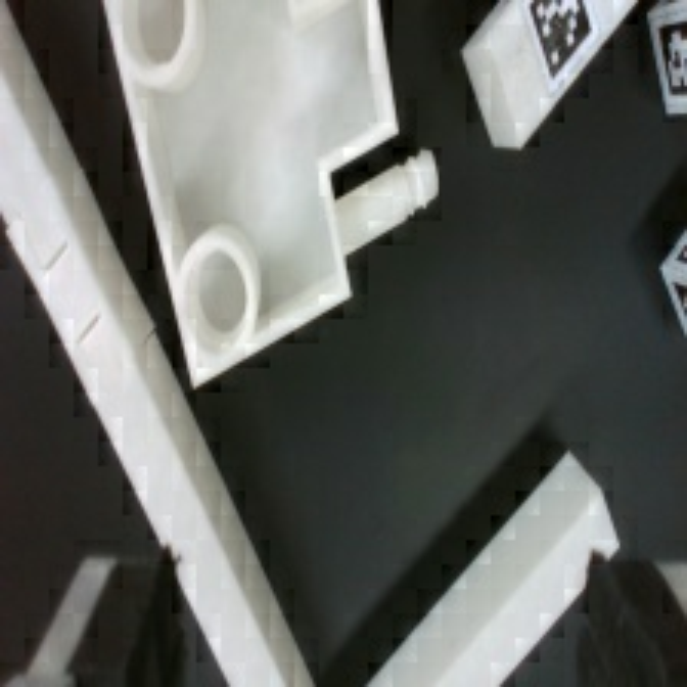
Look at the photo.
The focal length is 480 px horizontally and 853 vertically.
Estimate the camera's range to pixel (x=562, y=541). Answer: roughly 9.0in
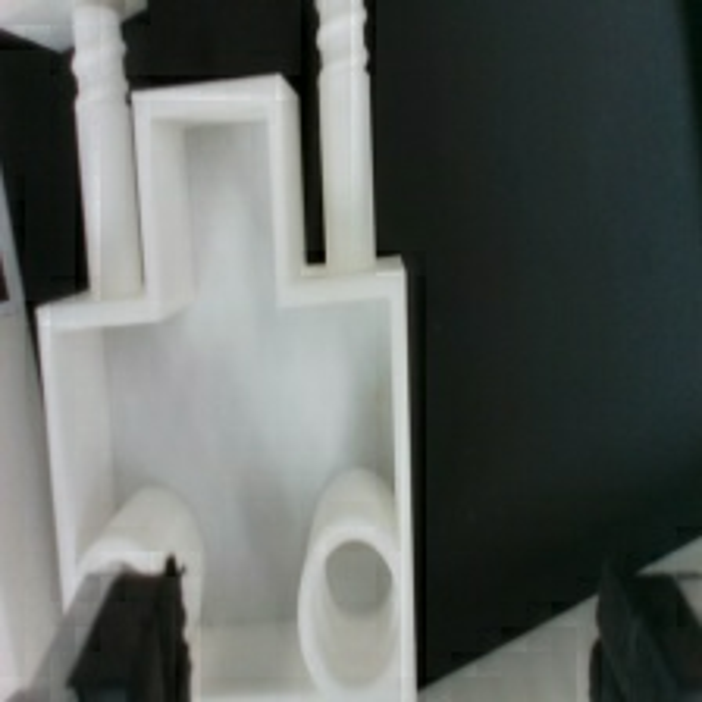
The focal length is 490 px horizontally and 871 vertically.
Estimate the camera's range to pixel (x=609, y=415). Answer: roughly 6.4in
